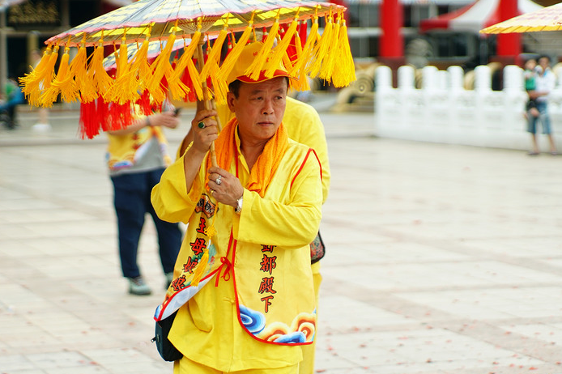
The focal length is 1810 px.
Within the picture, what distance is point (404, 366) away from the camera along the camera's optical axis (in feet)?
31.2

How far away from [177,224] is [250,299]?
664 centimetres

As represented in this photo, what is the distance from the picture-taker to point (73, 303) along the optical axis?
12265mm

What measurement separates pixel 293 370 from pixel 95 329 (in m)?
5.02

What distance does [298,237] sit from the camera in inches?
233

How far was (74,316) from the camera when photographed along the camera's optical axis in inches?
458

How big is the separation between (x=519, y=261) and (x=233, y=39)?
8.48m

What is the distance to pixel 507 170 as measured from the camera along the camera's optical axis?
26.8 m

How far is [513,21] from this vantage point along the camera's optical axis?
887 cm

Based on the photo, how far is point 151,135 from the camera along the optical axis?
40.5 ft

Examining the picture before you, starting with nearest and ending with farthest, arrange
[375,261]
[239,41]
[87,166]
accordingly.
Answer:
[239,41] → [375,261] → [87,166]

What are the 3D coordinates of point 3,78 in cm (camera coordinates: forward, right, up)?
(5558, -854, 333)

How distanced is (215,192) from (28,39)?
5099 centimetres

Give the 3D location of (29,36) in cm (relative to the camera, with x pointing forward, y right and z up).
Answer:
(5593, -779, 465)

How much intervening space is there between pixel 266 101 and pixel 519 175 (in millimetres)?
19714

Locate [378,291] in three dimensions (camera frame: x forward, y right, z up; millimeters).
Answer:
(12743, 689, -734)

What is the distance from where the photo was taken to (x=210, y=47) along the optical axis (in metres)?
7.19

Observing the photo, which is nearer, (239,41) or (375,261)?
(239,41)

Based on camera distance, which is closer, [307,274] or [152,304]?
[307,274]

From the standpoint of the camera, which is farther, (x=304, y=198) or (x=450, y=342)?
(x=450, y=342)

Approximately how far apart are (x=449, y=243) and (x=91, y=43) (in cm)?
1030

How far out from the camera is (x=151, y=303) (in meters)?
12.3

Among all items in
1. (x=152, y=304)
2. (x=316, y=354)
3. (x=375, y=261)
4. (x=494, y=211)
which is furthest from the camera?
(x=494, y=211)
